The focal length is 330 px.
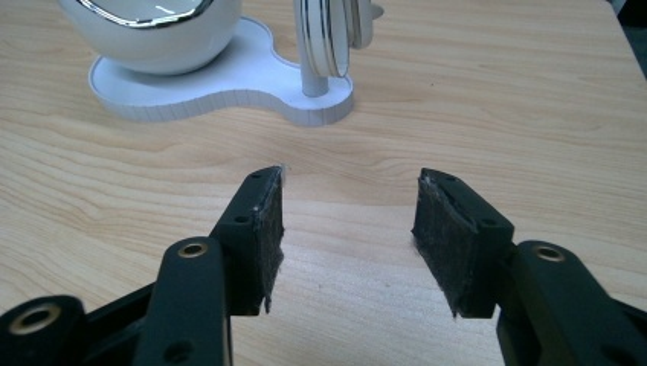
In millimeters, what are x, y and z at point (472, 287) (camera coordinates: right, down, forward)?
(36, 25, 78)

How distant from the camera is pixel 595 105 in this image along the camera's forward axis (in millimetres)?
241

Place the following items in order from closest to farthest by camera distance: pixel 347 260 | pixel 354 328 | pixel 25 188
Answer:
pixel 354 328, pixel 347 260, pixel 25 188

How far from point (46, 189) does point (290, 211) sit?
16.9 cm

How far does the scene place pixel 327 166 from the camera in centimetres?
21.8

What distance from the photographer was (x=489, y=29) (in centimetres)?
32.5

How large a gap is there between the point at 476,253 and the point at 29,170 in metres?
0.294

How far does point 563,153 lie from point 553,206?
0.159 ft

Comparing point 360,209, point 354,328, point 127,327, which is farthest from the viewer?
point 360,209

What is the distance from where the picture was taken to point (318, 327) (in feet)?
0.500

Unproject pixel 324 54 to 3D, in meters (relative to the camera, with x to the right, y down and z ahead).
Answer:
(0.001, -0.070, 0.177)

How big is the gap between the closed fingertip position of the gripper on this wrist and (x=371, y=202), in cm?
8.7

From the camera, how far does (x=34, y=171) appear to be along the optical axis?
0.768 feet

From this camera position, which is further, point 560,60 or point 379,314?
point 560,60

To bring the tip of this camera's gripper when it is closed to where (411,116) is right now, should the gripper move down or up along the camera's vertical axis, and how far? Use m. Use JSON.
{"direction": "up", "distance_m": 0.058}

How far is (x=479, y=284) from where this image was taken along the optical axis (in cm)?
7.8

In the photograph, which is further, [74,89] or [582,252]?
[74,89]

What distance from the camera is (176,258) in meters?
0.068

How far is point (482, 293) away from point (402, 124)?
7.00 inches

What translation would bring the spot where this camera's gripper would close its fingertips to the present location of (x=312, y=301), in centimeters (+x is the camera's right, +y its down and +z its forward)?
(-1.4, 4.9, 4.8)

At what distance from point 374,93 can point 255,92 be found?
9.5cm

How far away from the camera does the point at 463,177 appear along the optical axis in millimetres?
205

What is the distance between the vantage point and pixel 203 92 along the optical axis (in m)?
0.262

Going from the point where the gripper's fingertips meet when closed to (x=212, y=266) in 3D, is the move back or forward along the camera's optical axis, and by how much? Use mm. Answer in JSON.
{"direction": "back", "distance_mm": 46}

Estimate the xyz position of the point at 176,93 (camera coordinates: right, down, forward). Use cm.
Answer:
(-11.7, -7.2, 26.4)

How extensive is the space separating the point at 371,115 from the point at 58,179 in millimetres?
226
